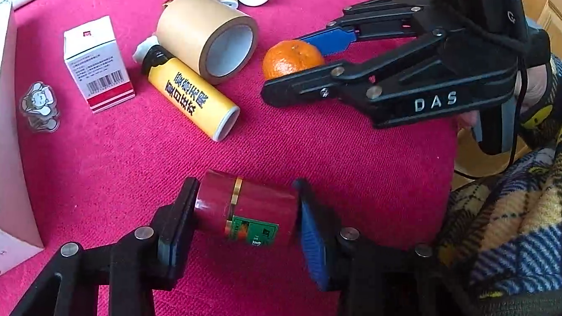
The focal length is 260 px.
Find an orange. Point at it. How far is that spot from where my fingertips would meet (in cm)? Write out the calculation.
Where the fingertips would meet: at (244, 191), depth ≈ 13.1 cm
Orange: at (288, 57), depth ≈ 15.1 cm
Ahead = object depth − fingertip depth = 15.1 − 13.1 = 2.0 cm
Right of the fingertips ≈ 2.7 cm
Down from the fingertips ≈ -7.6 cm
Total distance = √(ahead² + right² + down²) = √(2.0² + 2.7² + (-7.6)²) = 8.3 cm
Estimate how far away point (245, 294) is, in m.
0.098
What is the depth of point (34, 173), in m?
0.119
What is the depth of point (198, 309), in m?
0.092
